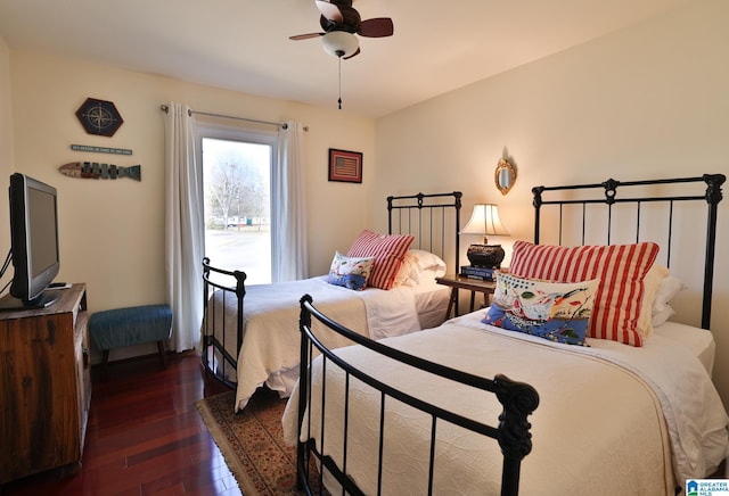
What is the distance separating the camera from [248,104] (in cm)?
350

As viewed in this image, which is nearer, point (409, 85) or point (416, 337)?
point (416, 337)

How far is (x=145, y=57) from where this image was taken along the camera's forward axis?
2.68 m

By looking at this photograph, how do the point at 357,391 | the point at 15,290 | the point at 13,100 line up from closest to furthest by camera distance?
the point at 357,391, the point at 15,290, the point at 13,100

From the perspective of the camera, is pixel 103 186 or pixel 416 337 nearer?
pixel 416 337

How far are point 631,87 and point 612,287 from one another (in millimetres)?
1386

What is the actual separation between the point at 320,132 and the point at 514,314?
9.70 feet

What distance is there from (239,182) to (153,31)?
1.47m

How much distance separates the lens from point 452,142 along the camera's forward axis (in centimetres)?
339

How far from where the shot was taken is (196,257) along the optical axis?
3.19 m

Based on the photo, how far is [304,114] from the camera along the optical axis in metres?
3.83

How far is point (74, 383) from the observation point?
170 cm

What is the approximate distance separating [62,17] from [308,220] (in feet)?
7.83

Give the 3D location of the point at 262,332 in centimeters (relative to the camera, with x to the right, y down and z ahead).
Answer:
(-62, 52, 220)

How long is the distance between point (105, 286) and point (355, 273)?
2.05 m

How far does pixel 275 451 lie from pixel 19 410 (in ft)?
3.81

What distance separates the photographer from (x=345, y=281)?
294 centimetres

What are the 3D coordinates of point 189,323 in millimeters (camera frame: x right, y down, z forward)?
(-1559, 675, 3199)

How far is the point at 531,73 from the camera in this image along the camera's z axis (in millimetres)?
2752

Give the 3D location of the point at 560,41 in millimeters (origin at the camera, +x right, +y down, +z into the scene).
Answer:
(1326, -1395, 2422)

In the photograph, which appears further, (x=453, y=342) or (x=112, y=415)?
(x=112, y=415)

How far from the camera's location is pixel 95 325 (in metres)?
2.65

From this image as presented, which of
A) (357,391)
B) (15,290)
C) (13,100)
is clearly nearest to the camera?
(357,391)
